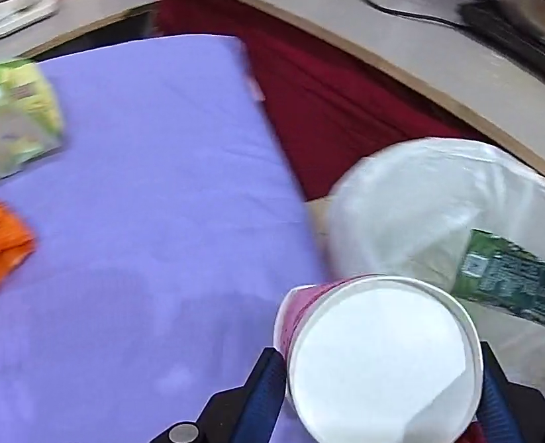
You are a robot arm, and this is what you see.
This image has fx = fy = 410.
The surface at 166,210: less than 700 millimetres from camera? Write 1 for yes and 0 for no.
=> 1
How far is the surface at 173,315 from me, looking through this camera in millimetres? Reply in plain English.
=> Measured from the camera, the surface at 173,315 is 262 millimetres away.
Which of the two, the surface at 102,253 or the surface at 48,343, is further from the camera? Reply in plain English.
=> Of the surface at 102,253 and the surface at 48,343, the one farther from the camera is the surface at 102,253.
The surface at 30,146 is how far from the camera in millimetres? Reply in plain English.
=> The distance from the camera to the surface at 30,146 is 326 millimetres.
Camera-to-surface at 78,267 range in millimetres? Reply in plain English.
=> Measured from the camera, the surface at 78,267 is 278 millimetres away.
